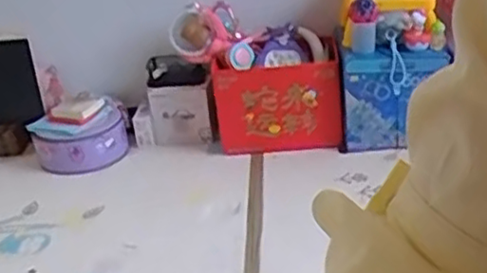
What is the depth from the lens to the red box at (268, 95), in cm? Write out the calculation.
Edges: (213, 95), (340, 95)
Physical span parallel to the image plane ~ 27.1 cm
Span in the image = 340 - 213 = 127 px
Focal length ~ 670 px
Distance = focal length * physical span / span in the image = 670 * 27.1 / 127 = 143.0 cm
